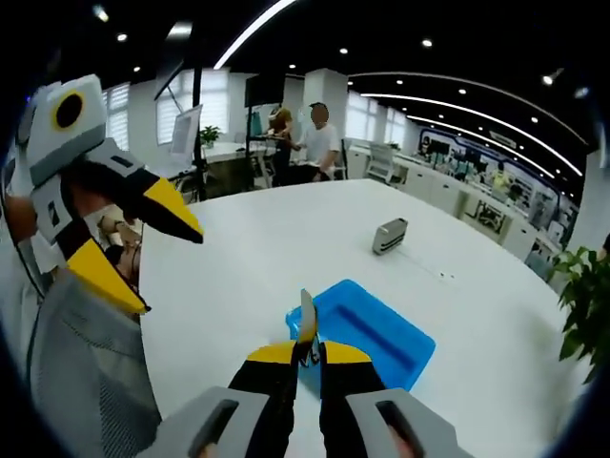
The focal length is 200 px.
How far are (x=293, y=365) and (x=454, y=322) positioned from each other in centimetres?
36.9

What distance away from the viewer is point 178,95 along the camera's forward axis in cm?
251.1

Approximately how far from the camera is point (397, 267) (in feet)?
1.38

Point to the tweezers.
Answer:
(305, 320)

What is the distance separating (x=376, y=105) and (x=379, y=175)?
3260mm

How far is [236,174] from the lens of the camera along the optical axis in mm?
2405

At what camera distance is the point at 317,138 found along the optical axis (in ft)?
6.06

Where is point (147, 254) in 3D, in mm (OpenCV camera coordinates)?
(-384, 29, 369)

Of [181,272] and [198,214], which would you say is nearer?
[181,272]

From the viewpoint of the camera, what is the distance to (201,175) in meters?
0.77

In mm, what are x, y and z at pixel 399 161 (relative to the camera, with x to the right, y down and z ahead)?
(1319, -1153, 2516)

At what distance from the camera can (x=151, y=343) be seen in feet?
0.66

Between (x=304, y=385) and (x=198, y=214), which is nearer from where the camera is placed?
(x=304, y=385)

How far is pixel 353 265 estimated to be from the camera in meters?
0.41

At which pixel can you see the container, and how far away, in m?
[381, 334], 0.262 m

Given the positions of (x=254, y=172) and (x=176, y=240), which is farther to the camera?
(x=254, y=172)

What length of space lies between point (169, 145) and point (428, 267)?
453.6 cm

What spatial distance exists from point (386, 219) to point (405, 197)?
1.223 feet

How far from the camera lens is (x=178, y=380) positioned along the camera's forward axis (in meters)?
0.17
